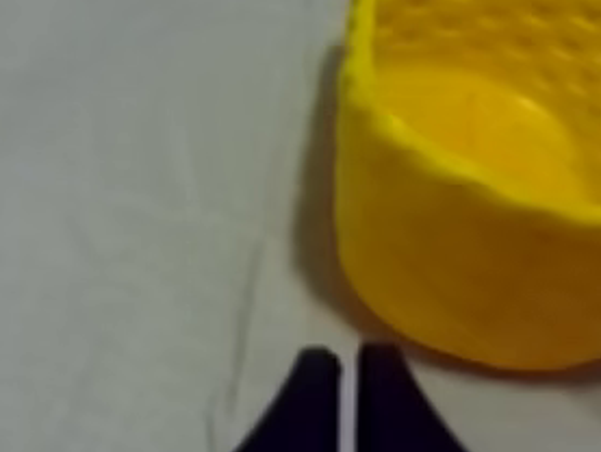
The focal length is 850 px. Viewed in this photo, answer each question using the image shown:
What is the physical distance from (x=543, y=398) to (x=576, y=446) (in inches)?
0.96

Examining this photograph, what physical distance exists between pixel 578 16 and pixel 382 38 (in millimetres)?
107

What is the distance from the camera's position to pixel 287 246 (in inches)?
13.98

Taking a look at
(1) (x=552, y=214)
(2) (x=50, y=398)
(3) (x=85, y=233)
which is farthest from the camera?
(3) (x=85, y=233)

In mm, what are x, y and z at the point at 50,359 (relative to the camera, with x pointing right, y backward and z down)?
(-91, -294, 49)

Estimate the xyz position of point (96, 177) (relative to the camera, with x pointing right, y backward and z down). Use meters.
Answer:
(-0.088, -0.356, -0.020)

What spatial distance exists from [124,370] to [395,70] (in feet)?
0.76

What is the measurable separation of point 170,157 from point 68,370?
0.12 m

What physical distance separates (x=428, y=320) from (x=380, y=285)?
0.02 metres

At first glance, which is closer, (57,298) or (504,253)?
(504,253)

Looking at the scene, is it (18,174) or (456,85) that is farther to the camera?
(456,85)

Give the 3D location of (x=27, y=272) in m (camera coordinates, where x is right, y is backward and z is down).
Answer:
(-0.106, -0.316, 0.019)

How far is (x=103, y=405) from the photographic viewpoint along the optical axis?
0.29 m

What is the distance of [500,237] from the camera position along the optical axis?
260mm

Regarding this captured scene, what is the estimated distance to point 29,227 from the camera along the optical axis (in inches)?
12.99

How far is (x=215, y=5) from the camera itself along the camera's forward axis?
45.4cm

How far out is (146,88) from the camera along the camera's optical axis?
0.40 meters

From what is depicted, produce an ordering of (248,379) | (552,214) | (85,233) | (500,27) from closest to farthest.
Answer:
(552,214) < (248,379) < (85,233) < (500,27)

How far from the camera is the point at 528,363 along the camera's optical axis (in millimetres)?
323

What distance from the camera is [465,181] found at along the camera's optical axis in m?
0.25

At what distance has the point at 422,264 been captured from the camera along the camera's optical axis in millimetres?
287

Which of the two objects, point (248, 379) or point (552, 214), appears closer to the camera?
point (552, 214)
